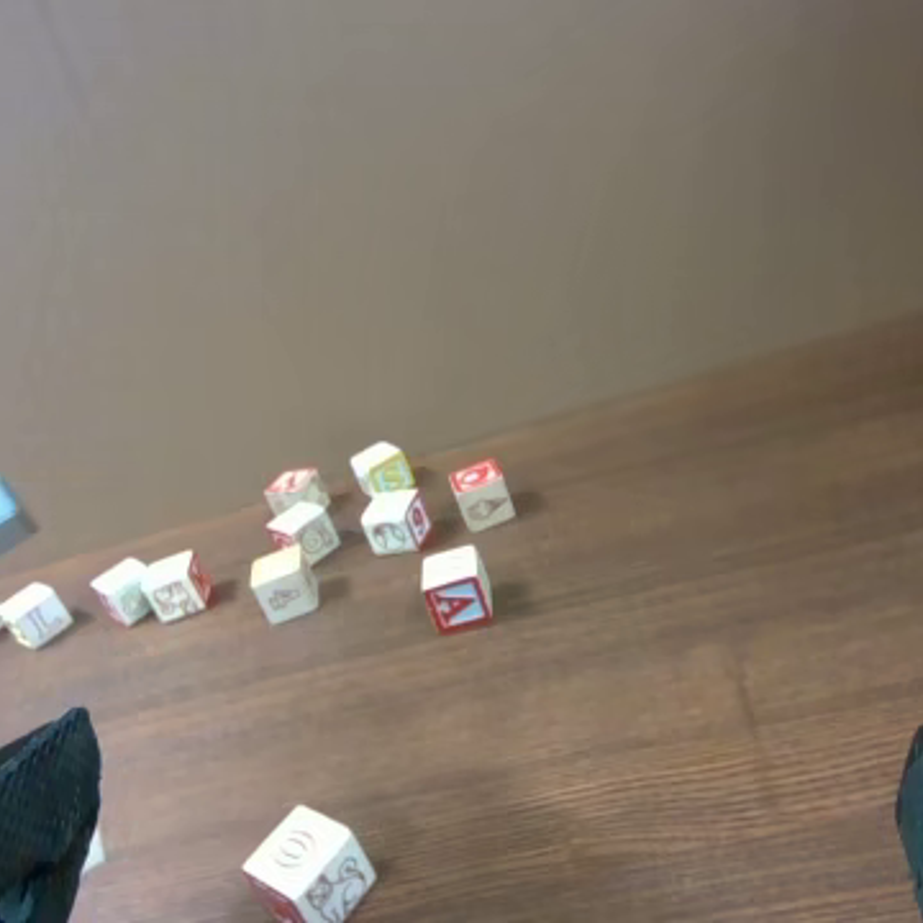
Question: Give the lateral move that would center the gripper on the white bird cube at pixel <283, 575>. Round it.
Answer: 13 cm left

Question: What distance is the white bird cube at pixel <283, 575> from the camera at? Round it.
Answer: Approx. 48 cm

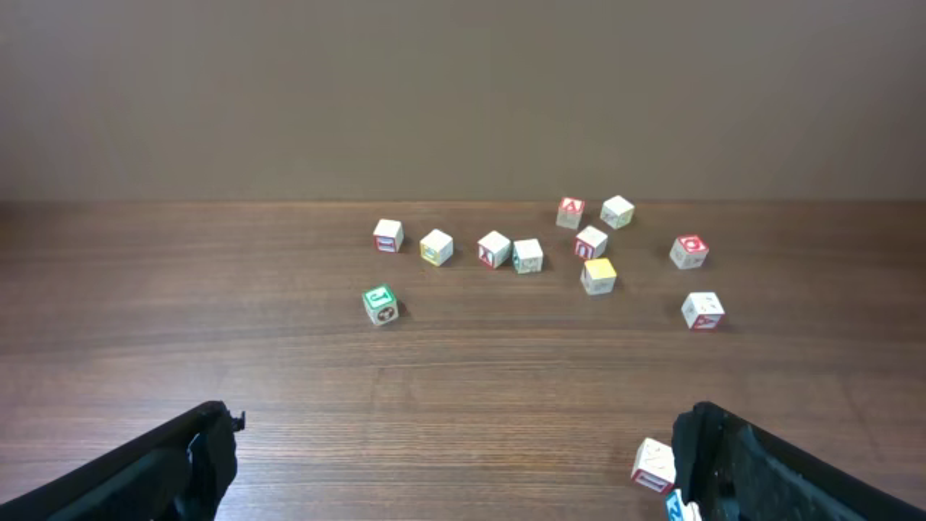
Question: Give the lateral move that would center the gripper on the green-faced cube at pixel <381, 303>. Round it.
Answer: 9 cm left

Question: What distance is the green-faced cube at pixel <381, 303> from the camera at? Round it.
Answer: Approx. 52 cm

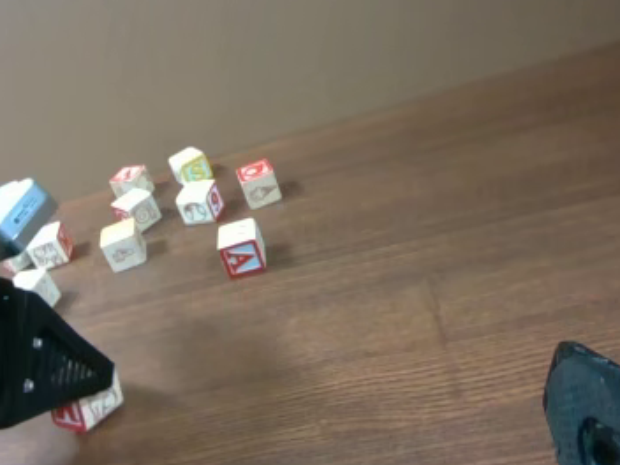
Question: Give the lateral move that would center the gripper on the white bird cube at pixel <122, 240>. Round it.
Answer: 13 cm left

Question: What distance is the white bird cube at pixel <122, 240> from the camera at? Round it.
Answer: Approx. 48 cm

